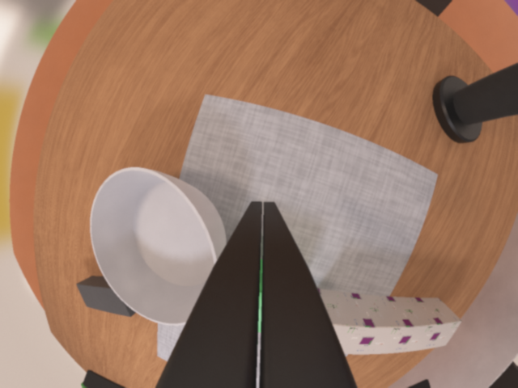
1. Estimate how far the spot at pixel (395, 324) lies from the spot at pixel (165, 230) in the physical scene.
about 28.3 centimeters
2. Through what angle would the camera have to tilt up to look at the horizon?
about 80°
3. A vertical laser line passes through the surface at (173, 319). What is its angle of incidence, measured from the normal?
about 82°
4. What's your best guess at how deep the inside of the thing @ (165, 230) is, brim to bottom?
about 6.5 centimeters
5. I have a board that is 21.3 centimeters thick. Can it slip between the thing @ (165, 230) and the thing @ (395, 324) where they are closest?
no
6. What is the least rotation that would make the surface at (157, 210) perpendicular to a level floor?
about 90°
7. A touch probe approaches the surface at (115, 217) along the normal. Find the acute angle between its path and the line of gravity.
about 77°
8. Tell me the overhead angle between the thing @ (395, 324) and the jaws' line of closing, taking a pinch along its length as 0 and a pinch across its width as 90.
about 10°
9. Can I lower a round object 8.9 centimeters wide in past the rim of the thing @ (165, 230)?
yes
